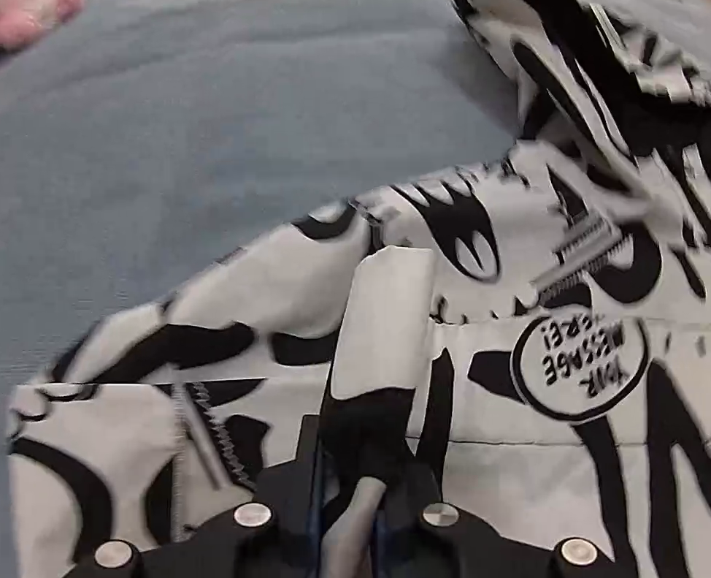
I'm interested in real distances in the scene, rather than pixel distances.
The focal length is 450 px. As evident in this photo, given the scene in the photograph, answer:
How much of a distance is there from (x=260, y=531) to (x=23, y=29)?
694 millimetres

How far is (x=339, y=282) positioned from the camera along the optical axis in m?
0.19

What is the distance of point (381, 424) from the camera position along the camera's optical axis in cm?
11.0

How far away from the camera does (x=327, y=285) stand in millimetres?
188

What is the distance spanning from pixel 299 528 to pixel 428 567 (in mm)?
26

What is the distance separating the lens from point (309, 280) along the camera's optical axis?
18.7 centimetres

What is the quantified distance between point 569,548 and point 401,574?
33mm

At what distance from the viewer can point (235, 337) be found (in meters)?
0.18

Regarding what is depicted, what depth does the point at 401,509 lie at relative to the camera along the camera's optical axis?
8.7 centimetres

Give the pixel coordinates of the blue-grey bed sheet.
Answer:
(193, 150)

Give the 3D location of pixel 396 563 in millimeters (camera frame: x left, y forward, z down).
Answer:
(-8, 73, 51)

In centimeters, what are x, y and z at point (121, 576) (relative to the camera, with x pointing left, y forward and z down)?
(4.1, 5.9, 5.0)

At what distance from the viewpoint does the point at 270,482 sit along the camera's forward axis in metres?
0.10

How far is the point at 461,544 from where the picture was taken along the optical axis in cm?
7.2

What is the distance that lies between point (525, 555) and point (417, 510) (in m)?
0.03
